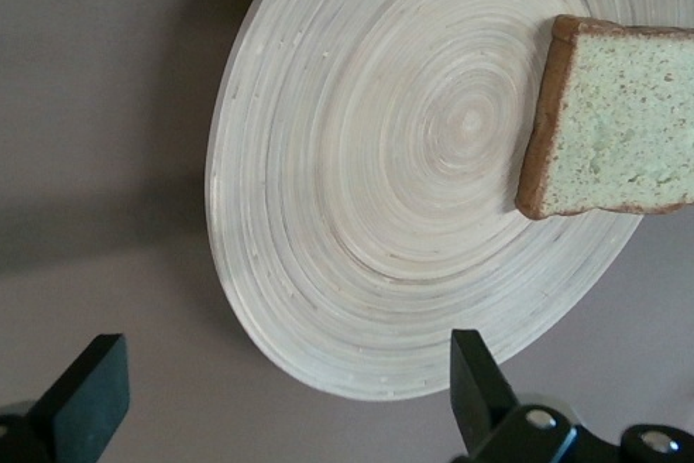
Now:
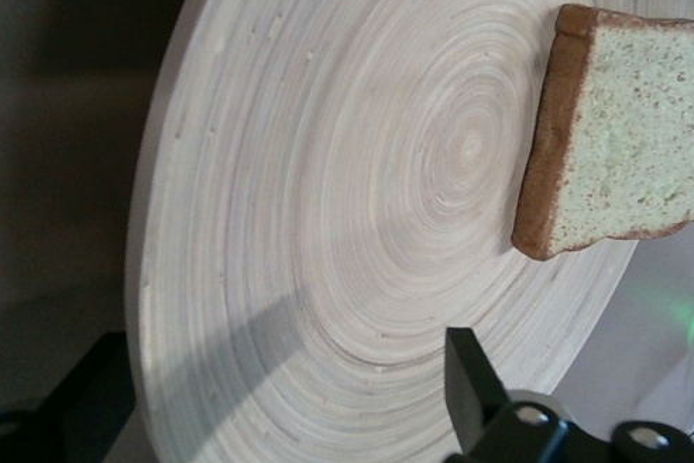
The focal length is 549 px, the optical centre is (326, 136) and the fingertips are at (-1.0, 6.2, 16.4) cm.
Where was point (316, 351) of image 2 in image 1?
[334, 252]
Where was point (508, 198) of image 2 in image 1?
[511, 167]
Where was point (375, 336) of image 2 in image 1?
[385, 255]
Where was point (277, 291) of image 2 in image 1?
[304, 204]
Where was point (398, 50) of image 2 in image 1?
[400, 49]
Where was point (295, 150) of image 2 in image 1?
[317, 113]
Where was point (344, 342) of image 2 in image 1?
[358, 252]
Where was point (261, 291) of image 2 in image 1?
[292, 201]
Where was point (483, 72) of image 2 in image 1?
[480, 67]
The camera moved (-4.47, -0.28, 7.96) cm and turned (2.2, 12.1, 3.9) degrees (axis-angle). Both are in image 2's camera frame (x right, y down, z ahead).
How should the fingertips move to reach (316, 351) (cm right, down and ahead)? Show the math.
In image 1: (334, 252)
Lens distortion: small
With the camera's turn undone = (334, 252) rotated by (-2.2, -12.1, -3.9) degrees = (225, 280)
Parallax in x = 225 - 316 = -91 px
Pixels from centre = 225 - 326 = -101 px
Depth = (focal length * move right - pixels from centre * move ahead) / parallax = (549 * (-4.47) - (-101) * 7.96) / (-91) = (-2454.03 - (-803.96)) / (-91) = -1650.07 / (-91) = 18.1 cm
Right of the camera = (x - centre x) * depth / focal length = (316 - 326) * 18.1 / 549 = -0.3 cm
Down from the camera = (y - centre y) * depth / focal length = (351 - 136) * 18.1 / 549 = 7.1 cm
From the fingertips = (right, down, depth) - fingertips = (-0.3, 7.1, 18.1) - (-1.0, 6.2, 16.4) = (0.7, 0.9, 1.7) cm
Between the fingers? no
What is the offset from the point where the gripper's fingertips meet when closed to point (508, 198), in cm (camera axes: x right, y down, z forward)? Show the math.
In image 1: (511, 167)
Lens distortion: small
With the camera's turn undone = (511, 167) rotated by (-2.2, -12.1, -3.9) degrees = (391, 178)
Parallax in x = 391 - 508 = -117 px
Pixels from centre = 391 - 326 = 65 px
Depth = (focal length * move right - pixels from centre * move ahead) / parallax = (549 * (-4.47) - 65 * 7.96) / (-117) = (-2454.03 - 517.4) / (-117) = -2971.43 / (-117) = 25.4 cm
Right of the camera = (x - centre x) * depth / focal length = (508 - 326) * 25.4 / 549 = 8.4 cm
Down from the camera = (y - centre y) * depth / focal length = (198 - 136) * 25.4 / 549 = 2.9 cm
From the fingertips = (right, down, depth) - fingertips = (8.4, 2.9, 25.4) - (-1.0, 6.2, 16.4) = (9.4, -3.3, 9.0) cm
Between the fingers? no
